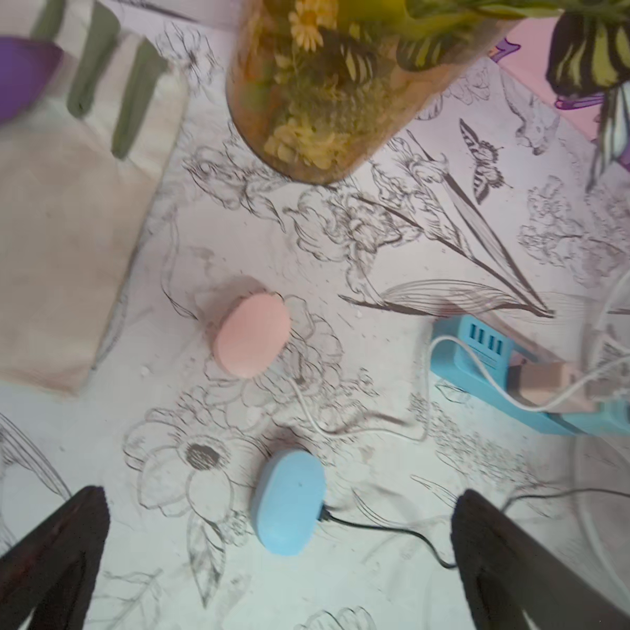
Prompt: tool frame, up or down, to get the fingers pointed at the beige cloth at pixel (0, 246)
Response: up

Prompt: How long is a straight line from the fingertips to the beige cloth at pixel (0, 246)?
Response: 22.1 centimetres

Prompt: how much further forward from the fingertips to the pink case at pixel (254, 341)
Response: 14.1 centimetres

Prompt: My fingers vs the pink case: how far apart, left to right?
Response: left: 1.8 centimetres

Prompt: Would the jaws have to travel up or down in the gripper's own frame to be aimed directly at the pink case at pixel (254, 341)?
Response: down

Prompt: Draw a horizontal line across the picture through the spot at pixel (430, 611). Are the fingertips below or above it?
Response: above

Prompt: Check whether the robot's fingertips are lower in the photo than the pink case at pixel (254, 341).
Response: yes

